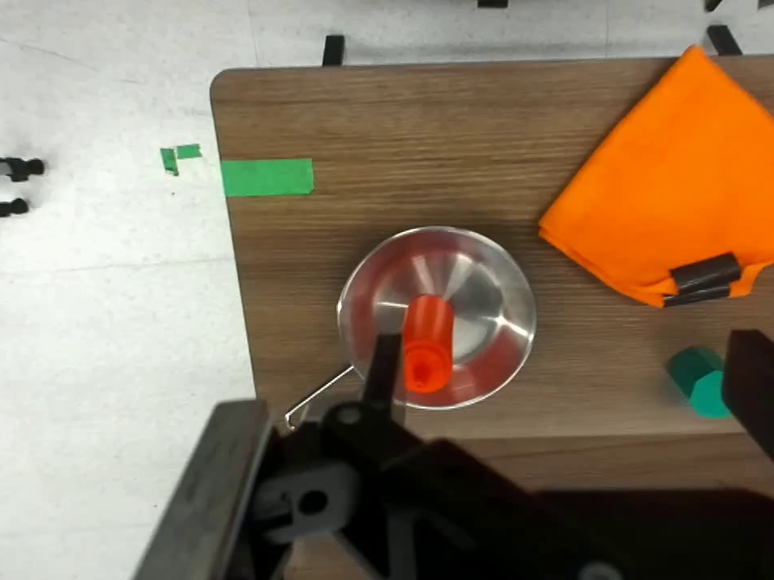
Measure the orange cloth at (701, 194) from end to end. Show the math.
Actual size ≈ 14.3 cm
Edges: (613, 288), (773, 119)
Apparent size = √((773 − 613)² + (288 − 119)²) = 233 px
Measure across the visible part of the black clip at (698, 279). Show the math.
Actual size ≈ 4.5 cm
Edges: (675, 283), (741, 272)
Apparent size = √((741 − 675)² + (283 − 272)²) = 67 px
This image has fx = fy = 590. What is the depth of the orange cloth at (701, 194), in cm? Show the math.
Depth = focal length × actual size ÷ apparent size = 590 × 14.3 ÷ 233 = 36.2 cm
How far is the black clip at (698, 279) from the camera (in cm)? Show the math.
Depth = focal length × actual size ÷ apparent size = 590 × 4.5 ÷ 67 = 39.6 cm
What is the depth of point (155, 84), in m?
0.989
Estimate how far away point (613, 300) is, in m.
0.433
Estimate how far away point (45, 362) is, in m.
1.146
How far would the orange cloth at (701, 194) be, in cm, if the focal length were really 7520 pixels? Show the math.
Depth = focal length × actual size ÷ apparent size = 7520 × 14.3 ÷ 233 = 461.5 cm
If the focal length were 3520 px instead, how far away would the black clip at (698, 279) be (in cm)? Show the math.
Depth = focal length × actual size ÷ apparent size = 3520 × 4.5 ÷ 67 = 236.4 cm
